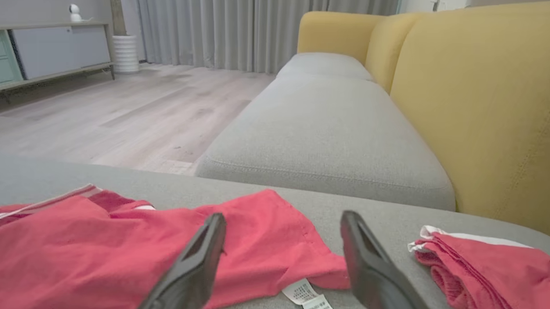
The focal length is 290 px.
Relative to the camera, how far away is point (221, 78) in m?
3.224

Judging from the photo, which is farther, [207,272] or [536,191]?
[536,191]

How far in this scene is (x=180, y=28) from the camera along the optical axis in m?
3.751

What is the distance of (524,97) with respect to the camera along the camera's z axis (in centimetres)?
46.8

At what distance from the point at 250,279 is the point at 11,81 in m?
2.475

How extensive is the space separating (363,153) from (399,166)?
3.06 inches

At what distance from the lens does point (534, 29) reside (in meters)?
0.495

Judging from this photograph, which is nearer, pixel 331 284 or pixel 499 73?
pixel 331 284

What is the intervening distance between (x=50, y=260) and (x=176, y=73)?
3.458 m

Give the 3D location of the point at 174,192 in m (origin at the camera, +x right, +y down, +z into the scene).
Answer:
(-0.141, 0.053, 0.400)

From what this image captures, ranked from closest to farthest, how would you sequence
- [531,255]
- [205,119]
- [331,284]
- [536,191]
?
[331,284] < [531,255] < [536,191] < [205,119]

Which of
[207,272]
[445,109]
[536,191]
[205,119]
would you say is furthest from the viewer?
[205,119]

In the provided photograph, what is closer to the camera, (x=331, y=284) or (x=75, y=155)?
(x=331, y=284)

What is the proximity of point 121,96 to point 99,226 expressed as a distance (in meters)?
2.422

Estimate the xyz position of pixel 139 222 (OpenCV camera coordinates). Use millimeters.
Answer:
(-126, 63, 258)

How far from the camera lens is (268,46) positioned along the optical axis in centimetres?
363.9

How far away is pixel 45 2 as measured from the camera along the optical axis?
2527 millimetres

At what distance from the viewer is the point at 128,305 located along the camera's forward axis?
0.203m

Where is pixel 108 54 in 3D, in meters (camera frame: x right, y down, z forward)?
(-1.549, -0.930, 2.808)

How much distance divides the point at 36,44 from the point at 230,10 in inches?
82.58

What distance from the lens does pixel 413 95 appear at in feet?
3.485

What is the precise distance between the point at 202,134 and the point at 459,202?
136.7 cm

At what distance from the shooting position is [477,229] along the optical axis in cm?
38.0
